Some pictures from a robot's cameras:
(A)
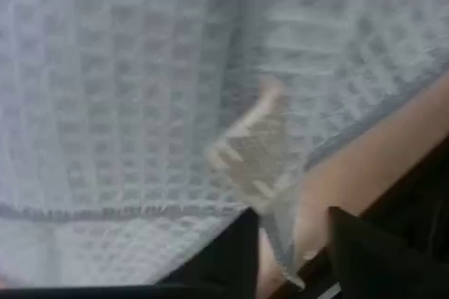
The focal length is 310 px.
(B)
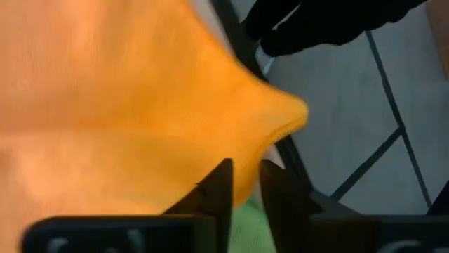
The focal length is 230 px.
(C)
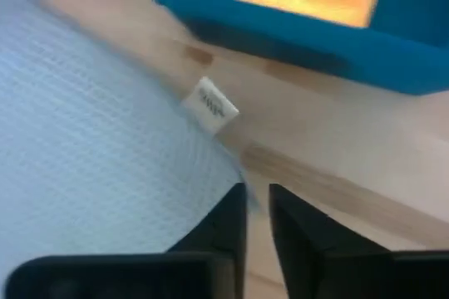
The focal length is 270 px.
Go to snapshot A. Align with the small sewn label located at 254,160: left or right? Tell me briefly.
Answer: Left, no doubt.
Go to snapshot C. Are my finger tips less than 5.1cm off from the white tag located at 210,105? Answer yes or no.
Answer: no
